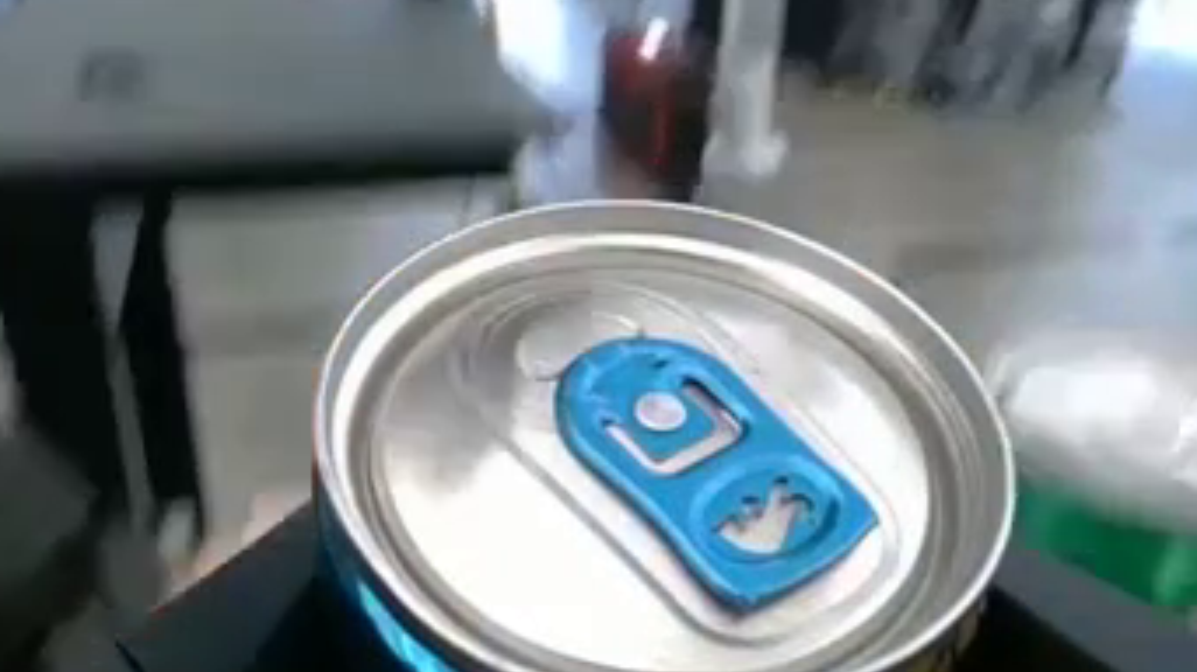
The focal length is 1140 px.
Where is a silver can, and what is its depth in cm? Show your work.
Location: (663, 456)
Opposite edges: (344, 586), (985, 586)
Size in the image = 985 - 344 = 641 px
Physical size ~ 4.4 cm
Distance = focal length * physical size / size in the image = 1140 * 4.4 / 641 = 7.8 cm
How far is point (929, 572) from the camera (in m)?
0.079
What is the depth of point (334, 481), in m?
0.081
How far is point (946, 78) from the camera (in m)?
4.230
